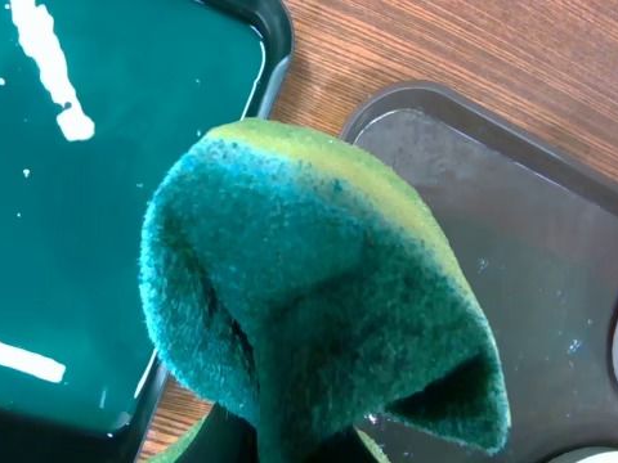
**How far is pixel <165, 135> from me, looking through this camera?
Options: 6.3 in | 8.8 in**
8.8 in

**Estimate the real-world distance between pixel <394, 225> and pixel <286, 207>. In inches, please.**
0.7 in.

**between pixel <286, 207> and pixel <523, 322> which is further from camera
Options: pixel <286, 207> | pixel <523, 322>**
pixel <523, 322>

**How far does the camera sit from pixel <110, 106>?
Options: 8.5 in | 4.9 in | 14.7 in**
8.5 in

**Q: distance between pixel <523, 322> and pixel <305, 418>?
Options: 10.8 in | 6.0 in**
10.8 in

